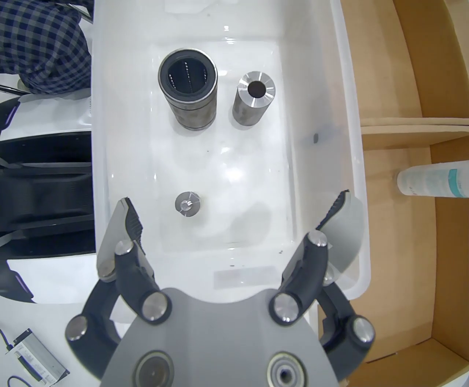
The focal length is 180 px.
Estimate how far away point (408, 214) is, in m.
0.23
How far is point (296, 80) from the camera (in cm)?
20.4
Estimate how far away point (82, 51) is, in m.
0.35
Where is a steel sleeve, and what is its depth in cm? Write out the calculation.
Pixel: (254, 96)
Opposite edges: (235, 95), (271, 102)
Apparent size = √((271 - 235)² + (102 - 95)²) = 37 px
Actual size ≈ 3.6 cm
Depth = focal length · actual size / apparent size = 180 · 3.6 / 37 = 17.5 cm
